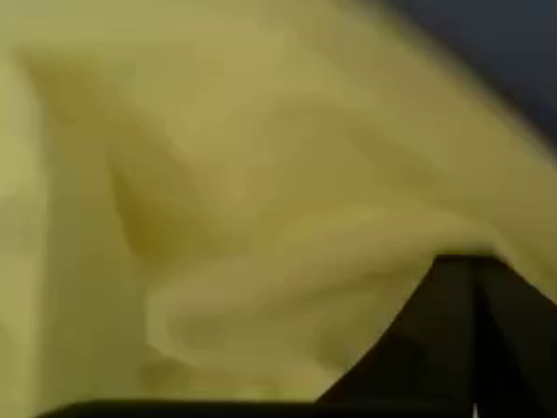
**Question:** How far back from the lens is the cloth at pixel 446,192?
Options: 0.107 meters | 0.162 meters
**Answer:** 0.107 meters

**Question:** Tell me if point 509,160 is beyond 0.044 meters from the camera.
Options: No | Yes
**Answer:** Yes

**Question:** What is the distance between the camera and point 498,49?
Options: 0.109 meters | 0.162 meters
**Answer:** 0.109 meters

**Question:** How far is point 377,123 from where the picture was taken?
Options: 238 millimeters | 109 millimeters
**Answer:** 109 millimeters

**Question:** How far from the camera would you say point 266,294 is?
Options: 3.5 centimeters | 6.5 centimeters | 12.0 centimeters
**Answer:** 12.0 centimeters

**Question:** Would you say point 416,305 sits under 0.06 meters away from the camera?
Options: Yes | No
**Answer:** No

